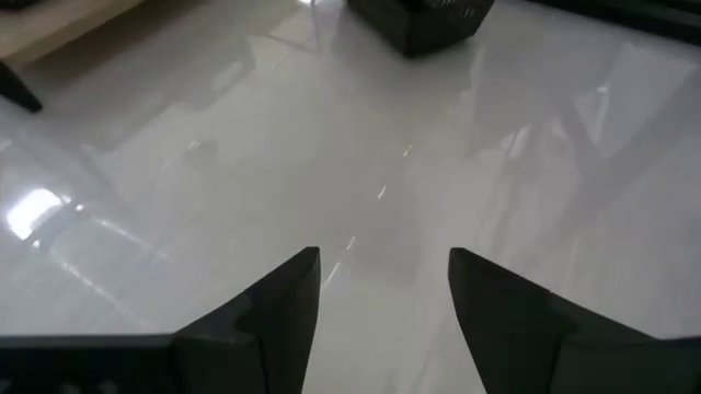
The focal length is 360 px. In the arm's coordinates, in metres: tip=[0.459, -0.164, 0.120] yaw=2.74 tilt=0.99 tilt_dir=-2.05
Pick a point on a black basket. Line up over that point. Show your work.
Black basket: at (422, 20)
Where the gripper would land: (349, 356)
Gap right in the image ≈ 0.056 m
Gap up in the image ≈ 0.264 m
Image right, in the arm's axes = (cos(yaw), sin(yaw)) = (cos(2.74), sin(2.74)) = (-0.920, 0.391)
Image up, in the arm's axes = (-sin(yaw), cos(yaw)) = (-0.391, -0.920)
Move = gap right × image right + gap up × image up = 0.056 × (-0.920, 0.391) + 0.264 × (-0.391, -0.920) = (-0.155, -0.221) m
New position = tip + move = (0.459, -0.164) + (-0.155, -0.221) = (0.304, -0.385) m
Distance to move = √((-0.155)² + (-0.221)²) = 0.270 m
Lined up already (within 0.02 m)? 0.270 ≥ 0.02, so no
